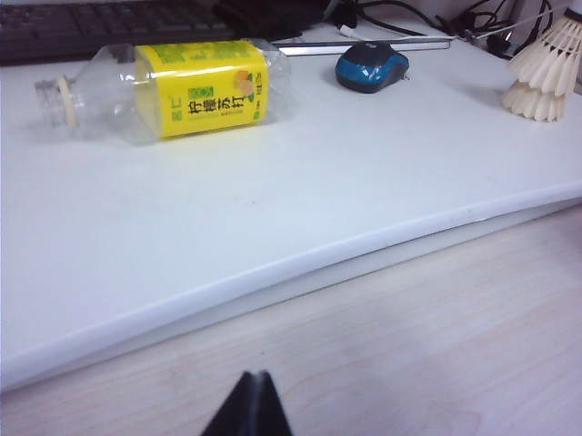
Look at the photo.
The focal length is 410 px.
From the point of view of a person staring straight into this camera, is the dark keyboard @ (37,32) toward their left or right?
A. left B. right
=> B
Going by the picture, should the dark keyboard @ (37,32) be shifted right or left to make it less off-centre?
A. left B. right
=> B
